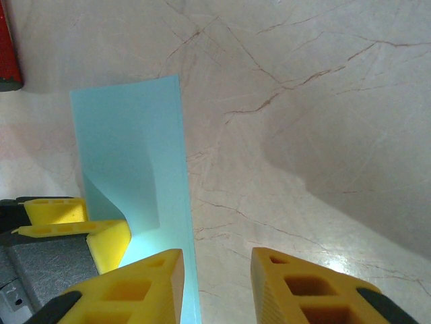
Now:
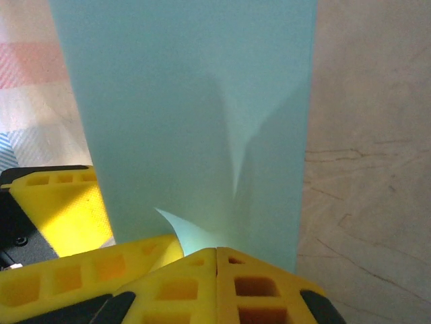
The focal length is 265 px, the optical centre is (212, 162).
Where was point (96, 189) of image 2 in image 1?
[80, 206]
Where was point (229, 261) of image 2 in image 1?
on the gripper
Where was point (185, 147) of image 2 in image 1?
[137, 166]
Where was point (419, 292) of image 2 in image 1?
[228, 205]
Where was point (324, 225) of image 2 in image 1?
[197, 189]
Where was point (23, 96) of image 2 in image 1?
[12, 162]
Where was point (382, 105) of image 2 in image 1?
[203, 135]
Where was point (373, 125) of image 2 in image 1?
[202, 142]
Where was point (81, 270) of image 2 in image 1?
[80, 228]
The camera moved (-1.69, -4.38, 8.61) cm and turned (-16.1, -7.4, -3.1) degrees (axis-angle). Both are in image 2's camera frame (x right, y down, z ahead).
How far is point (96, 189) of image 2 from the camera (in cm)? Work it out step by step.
Same point in image 1: (80, 206)
Lens distortion: small
Corrected for the turn = (80, 206) rotated by (16.1, 7.4, 3.1) degrees = (121, 125)
Shift in y = 125 - 189 = -64 px
Pixels from centre = 125 - 162 = -37 px
Depth = (focal length * move down - pixels from centre * move ahead) / shift = (265 * (-4.38) - (-37) * 8.61) / (-64) = (-1160.7 - (-318.57)) / (-64) = -842.13 / (-64) = 13.2 cm
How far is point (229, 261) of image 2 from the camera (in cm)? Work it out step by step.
Same point in image 1: it moves with the camera, so can't triangulate
Depth ≈ 8.1 cm
